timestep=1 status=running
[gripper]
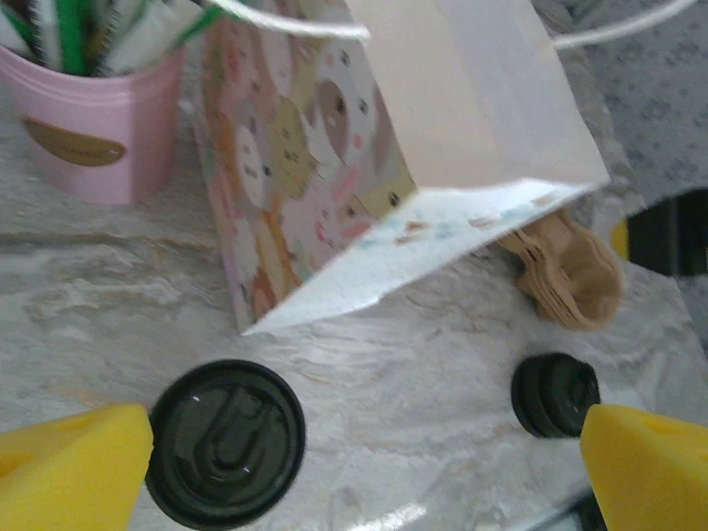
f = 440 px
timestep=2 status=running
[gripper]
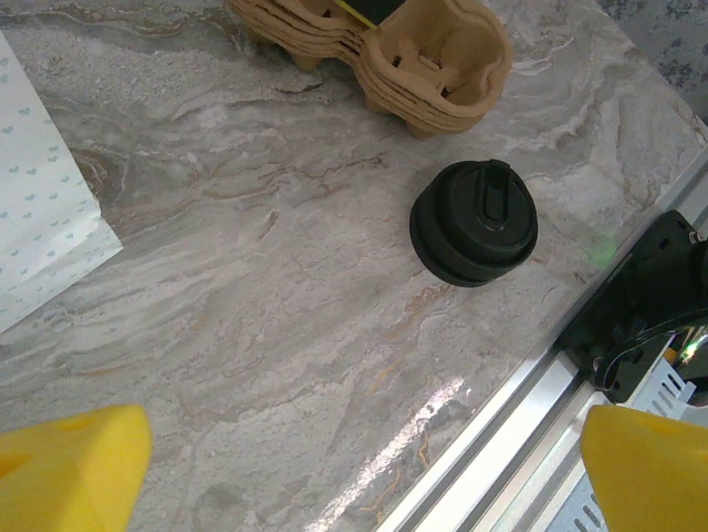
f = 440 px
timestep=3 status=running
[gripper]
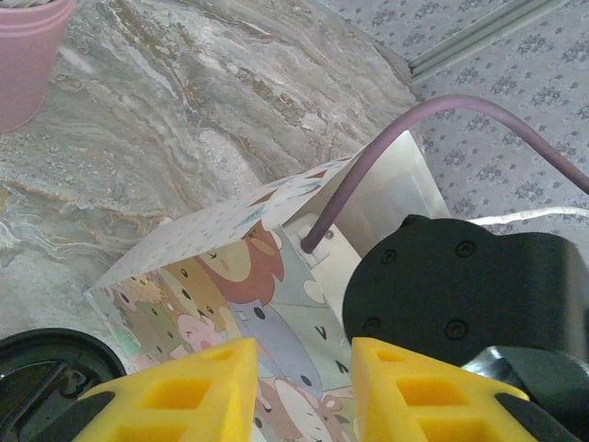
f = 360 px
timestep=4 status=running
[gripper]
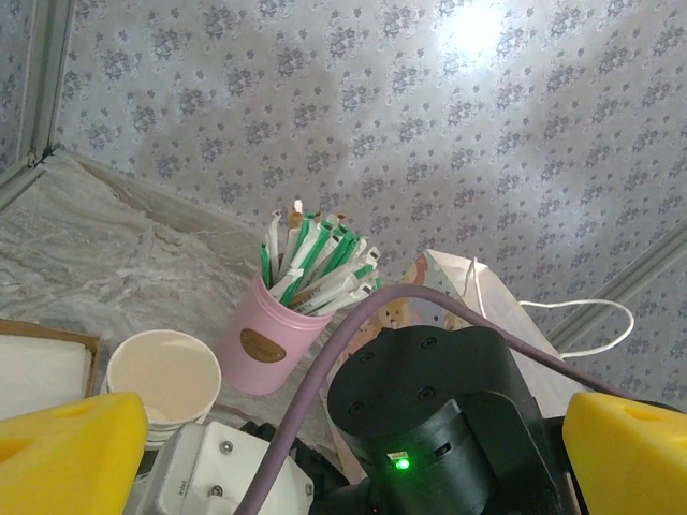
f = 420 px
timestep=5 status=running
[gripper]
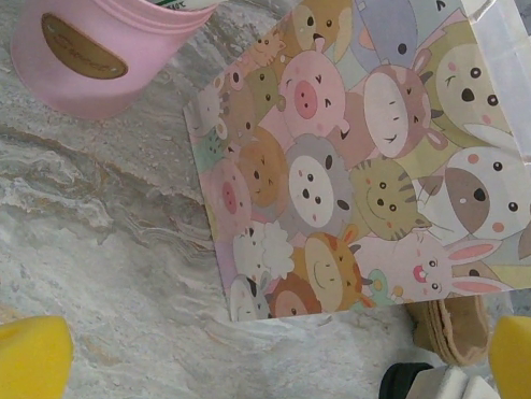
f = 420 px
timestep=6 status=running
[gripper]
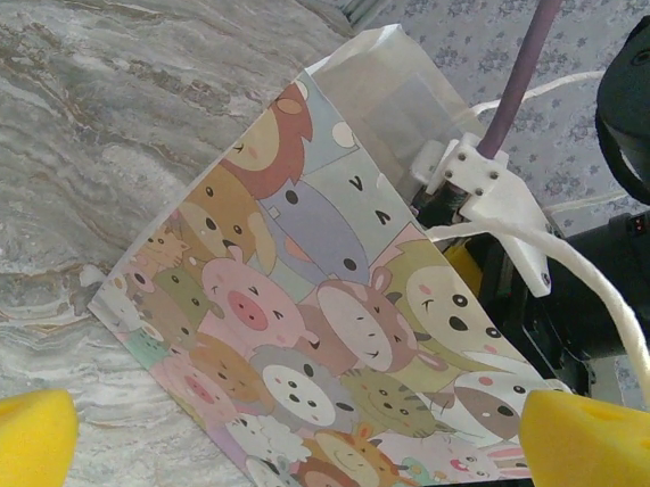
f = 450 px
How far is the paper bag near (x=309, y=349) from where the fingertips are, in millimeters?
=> 139 mm
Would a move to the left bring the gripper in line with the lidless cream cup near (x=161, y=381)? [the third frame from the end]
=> yes
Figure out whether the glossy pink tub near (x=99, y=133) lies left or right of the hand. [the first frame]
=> left
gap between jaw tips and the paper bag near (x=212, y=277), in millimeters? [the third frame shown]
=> 95 mm
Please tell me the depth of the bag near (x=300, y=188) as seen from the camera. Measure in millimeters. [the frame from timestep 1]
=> 212 mm
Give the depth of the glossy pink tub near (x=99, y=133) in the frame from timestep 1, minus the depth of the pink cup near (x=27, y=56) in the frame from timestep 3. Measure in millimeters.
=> 47 mm
